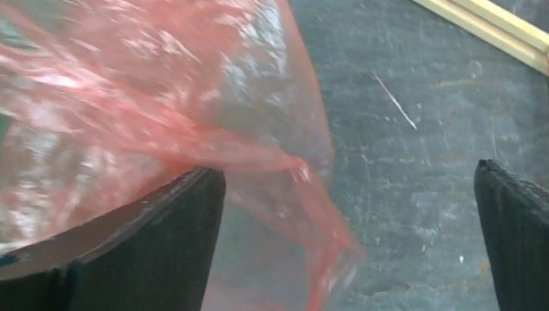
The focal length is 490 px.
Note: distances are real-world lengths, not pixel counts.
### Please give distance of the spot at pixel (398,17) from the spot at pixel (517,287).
The straight-line distance between the spot at pixel (398,17) and the spot at pixel (517,287) is 415 mm.

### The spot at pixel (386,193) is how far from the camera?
The spot at pixel (386,193) appears at a camera distance of 419 mm.

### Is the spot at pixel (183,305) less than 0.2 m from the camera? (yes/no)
yes

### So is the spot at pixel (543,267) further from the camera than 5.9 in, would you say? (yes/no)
no

